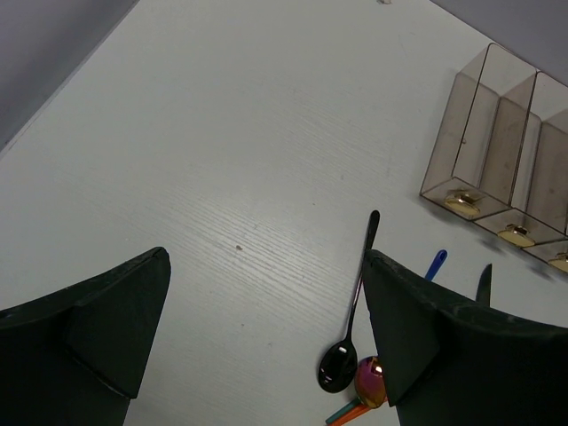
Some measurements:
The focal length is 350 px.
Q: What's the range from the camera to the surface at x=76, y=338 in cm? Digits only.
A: 8.2
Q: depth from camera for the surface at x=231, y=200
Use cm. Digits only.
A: 38.6
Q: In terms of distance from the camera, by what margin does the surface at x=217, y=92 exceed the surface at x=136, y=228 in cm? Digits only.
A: 6.1
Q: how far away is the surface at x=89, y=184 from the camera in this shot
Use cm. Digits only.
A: 35.6
